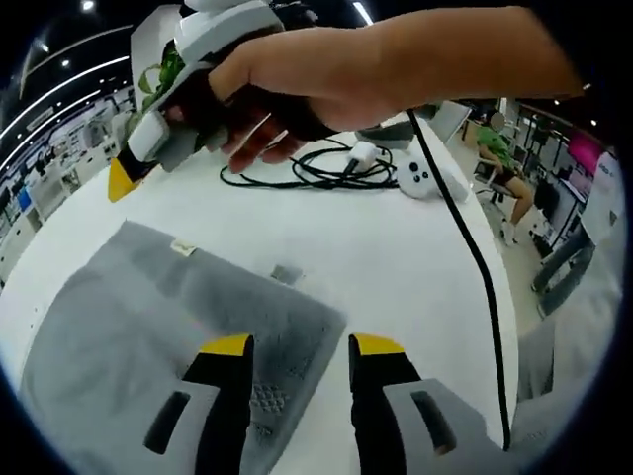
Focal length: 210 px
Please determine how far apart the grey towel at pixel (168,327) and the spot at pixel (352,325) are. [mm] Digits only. 156
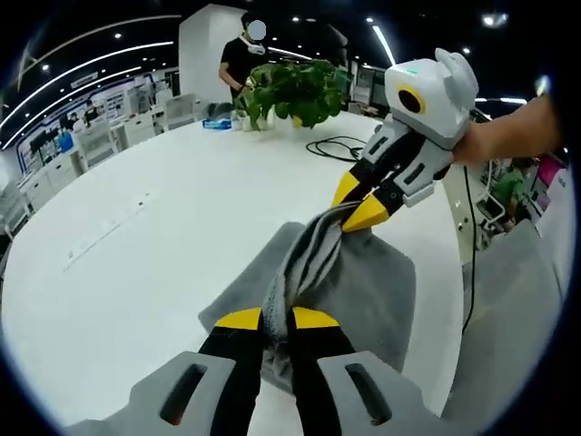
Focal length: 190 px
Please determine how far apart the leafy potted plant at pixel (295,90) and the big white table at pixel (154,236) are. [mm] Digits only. 537
